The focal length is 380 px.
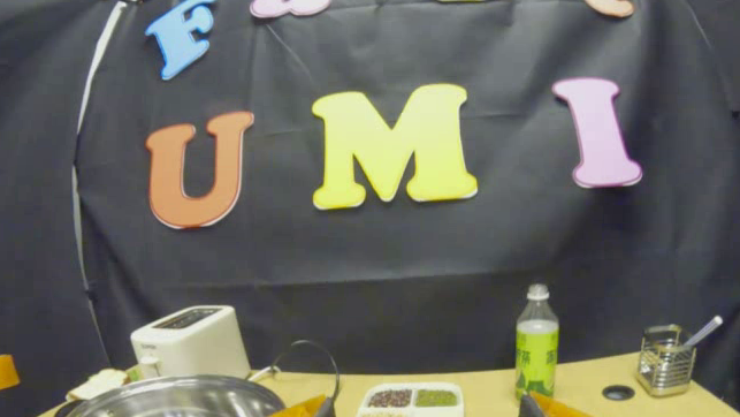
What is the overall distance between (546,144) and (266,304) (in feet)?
2.51

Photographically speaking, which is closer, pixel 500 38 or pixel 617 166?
pixel 617 166

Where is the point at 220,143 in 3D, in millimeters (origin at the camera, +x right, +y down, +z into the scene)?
(-378, -194, 870)

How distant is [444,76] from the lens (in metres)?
0.83

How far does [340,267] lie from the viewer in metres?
0.81

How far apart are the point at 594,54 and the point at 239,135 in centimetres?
91.4

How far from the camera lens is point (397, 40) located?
0.87 metres

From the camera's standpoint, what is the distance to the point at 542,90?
77.1cm

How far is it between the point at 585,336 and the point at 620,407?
0.33 m

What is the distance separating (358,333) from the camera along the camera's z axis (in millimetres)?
787

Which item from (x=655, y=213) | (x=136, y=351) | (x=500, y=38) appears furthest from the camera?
(x=500, y=38)

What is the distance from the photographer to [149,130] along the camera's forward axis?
0.86 m

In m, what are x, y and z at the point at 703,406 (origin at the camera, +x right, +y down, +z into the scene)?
(0.485, 0.312, 0.297)

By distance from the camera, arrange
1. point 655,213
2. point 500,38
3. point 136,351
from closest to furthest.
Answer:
point 136,351, point 655,213, point 500,38

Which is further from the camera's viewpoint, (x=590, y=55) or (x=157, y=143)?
(x=157, y=143)

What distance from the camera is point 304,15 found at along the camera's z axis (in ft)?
2.94

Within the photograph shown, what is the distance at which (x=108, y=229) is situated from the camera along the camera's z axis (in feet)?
2.71

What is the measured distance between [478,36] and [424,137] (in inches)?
13.80

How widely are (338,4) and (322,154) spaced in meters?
0.52

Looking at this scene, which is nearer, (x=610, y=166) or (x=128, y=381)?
(x=128, y=381)

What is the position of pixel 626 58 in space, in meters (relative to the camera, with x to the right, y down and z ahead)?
(0.627, -0.477, 0.715)

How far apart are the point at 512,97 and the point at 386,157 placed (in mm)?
337

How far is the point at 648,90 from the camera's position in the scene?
69.5cm
